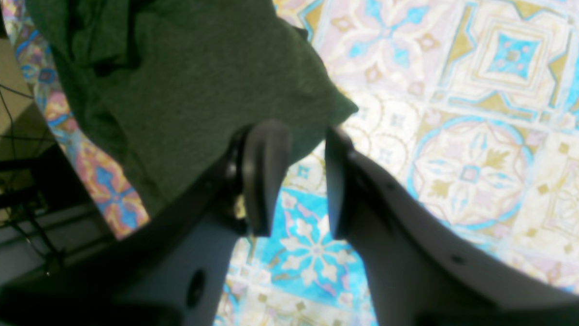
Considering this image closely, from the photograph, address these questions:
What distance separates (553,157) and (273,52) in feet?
0.710

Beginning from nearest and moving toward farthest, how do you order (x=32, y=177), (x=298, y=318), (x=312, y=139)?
(x=312, y=139) → (x=298, y=318) → (x=32, y=177)

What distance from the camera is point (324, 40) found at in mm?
198

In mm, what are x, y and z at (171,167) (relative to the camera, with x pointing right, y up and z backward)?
(-86, -3, -196)

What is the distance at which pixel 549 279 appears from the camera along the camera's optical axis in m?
0.197

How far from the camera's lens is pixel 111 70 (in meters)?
0.212

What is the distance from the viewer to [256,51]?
0.600ft

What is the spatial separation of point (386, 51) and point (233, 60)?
0.368 feet

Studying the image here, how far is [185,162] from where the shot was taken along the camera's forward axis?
195 mm

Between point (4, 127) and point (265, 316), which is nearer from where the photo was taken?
point (265, 316)

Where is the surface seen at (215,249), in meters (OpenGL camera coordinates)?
(-0.022, -0.026, -0.081)

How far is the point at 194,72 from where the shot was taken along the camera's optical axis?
0.653 feet

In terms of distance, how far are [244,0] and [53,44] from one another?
0.522 ft

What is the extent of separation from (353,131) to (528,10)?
0.485 feet

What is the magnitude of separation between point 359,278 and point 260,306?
9.0cm

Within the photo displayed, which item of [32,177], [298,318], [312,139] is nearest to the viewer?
[312,139]

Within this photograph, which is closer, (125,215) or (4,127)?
(125,215)

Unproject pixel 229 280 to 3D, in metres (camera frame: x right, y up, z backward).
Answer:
(-0.052, -0.102, -0.233)

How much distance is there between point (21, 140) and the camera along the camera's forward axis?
110.5 cm

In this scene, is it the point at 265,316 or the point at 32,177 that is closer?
the point at 265,316

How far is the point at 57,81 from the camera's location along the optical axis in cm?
22.9

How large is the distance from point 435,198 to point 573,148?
0.340 ft

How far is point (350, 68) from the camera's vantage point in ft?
0.650
